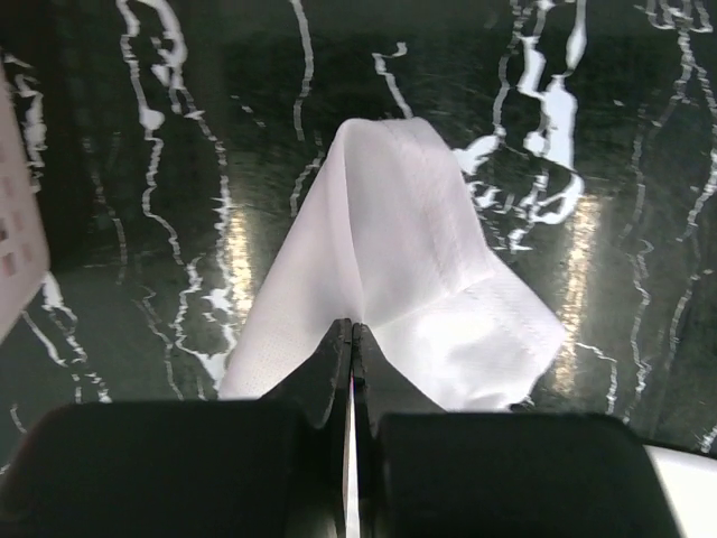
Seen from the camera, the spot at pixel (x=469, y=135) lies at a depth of 154 mm.
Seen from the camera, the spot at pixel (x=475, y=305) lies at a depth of 169 mm.
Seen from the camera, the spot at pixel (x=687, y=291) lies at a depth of 176 mm.
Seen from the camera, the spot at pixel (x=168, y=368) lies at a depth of 181 mm.
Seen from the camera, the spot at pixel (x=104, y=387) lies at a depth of 183 mm.
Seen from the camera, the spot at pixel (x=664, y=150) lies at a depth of 158 mm.
